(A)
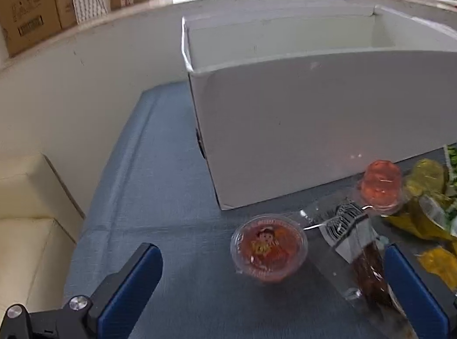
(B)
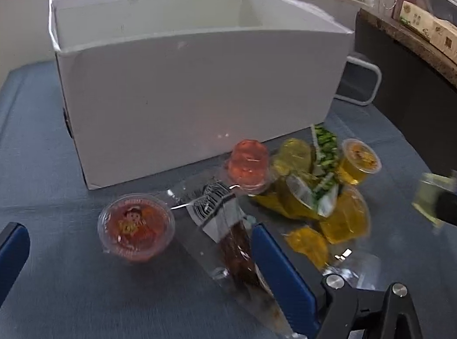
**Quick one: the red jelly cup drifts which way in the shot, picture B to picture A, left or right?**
Right.

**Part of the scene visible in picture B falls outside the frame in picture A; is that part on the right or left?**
Right.

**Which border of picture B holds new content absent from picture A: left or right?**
Right.

